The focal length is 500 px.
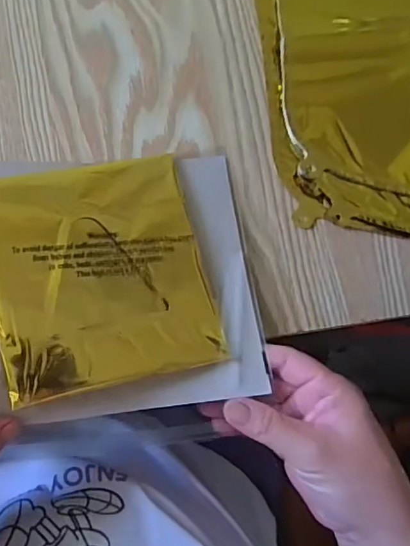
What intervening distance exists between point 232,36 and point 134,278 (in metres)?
0.20

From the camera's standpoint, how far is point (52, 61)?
0.34 metres

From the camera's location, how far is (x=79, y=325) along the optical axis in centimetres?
29.1

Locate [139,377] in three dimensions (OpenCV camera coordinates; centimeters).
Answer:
(-4.3, 6.4, 30.4)

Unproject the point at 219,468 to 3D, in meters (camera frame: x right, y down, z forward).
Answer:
(0.007, 0.179, 0.466)

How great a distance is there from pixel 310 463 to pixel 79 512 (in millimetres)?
151

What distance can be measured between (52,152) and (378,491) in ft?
0.93

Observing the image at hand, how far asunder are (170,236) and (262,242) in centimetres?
7.3

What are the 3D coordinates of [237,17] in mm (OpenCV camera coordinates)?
(17, -186, 391)

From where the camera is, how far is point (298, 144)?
0.39 meters

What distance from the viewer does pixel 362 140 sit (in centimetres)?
40.6

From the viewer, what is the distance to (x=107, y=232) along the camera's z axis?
0.32 m

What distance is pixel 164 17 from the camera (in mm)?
373

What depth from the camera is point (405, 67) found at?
1.406 feet

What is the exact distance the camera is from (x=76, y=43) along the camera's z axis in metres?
0.35

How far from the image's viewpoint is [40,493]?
334 mm

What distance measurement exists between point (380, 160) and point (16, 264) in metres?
0.27
